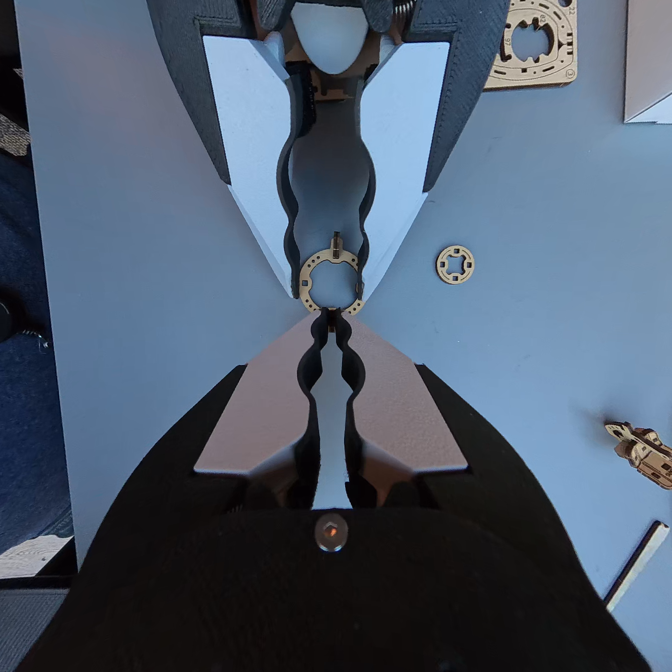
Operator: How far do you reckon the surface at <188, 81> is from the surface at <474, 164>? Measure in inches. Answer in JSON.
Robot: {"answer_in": 5.7}
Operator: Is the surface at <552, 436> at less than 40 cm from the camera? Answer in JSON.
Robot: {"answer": true}
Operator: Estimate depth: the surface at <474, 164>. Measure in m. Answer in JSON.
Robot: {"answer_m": 0.161}
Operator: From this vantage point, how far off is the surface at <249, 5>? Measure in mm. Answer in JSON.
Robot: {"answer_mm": 83}
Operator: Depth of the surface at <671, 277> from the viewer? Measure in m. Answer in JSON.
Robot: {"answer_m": 0.169}
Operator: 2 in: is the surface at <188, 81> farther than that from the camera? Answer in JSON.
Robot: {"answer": true}
